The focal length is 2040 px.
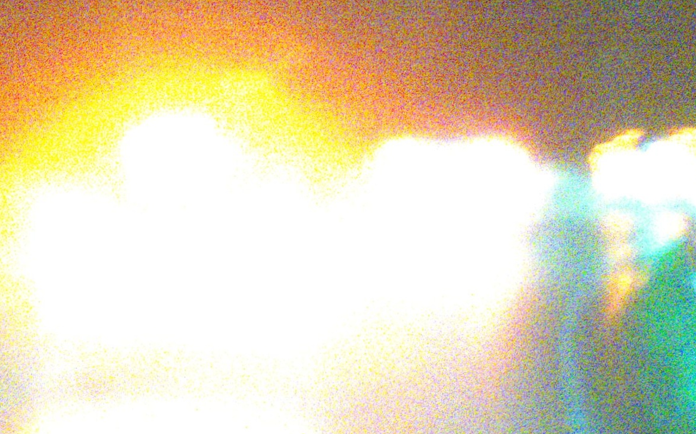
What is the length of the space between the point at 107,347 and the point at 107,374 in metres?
0.22

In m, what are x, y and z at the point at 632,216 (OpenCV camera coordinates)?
(5.57, -0.01, 40.28)

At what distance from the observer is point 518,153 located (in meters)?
27.8

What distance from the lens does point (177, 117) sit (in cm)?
1188

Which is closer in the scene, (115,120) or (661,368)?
(115,120)

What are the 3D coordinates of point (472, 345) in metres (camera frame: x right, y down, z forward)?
(0.93, 0.95, 15.30)

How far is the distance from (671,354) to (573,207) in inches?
546

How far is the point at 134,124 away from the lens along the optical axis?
11710mm

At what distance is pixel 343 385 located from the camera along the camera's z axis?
12.1m

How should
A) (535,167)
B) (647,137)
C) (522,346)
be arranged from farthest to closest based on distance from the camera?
(647,137) > (535,167) > (522,346)

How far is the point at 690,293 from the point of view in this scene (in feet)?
59.8

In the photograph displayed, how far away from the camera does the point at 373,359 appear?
13805 mm

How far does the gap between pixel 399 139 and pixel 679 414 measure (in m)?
16.9

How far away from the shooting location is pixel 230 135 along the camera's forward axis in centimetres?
1206

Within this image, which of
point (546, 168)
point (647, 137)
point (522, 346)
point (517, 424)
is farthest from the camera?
point (647, 137)

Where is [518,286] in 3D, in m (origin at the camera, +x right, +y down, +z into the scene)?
(2.29, 0.93, 27.60)

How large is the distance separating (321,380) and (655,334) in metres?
3.72

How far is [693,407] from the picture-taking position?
11286 mm

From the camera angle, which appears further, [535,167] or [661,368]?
[535,167]

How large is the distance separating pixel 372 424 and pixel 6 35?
6418cm

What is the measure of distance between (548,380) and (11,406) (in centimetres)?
341

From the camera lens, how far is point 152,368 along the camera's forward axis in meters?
11.8
